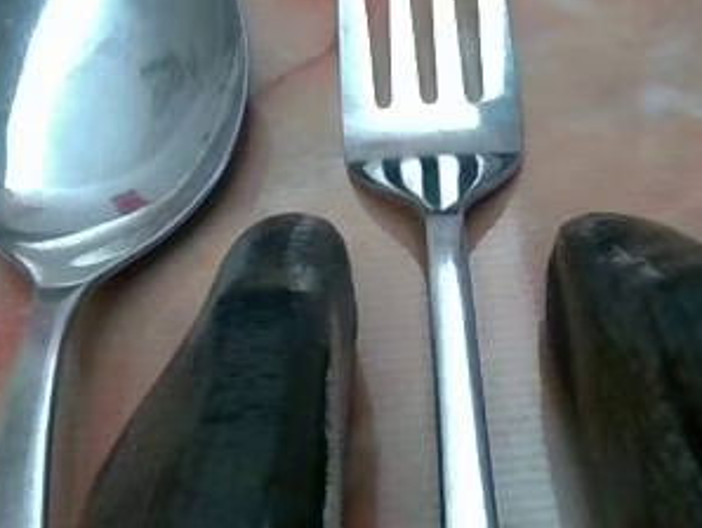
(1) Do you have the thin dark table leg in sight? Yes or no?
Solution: no
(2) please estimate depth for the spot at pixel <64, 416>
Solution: 10.1 centimetres, roughly.
